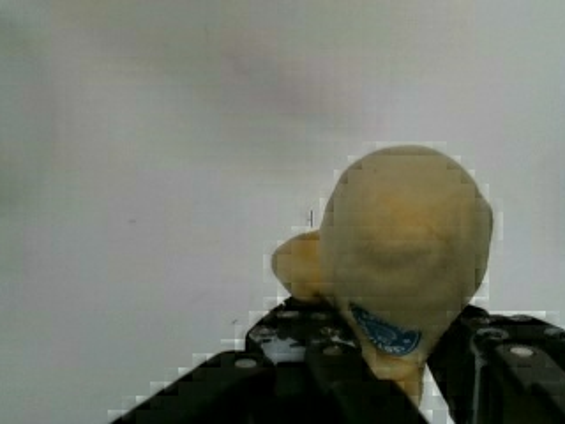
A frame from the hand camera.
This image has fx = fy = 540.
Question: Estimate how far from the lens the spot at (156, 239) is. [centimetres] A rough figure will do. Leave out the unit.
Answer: 31

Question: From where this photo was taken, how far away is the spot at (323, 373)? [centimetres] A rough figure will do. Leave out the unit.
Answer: 10

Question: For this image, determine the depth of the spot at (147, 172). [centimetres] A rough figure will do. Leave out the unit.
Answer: 31

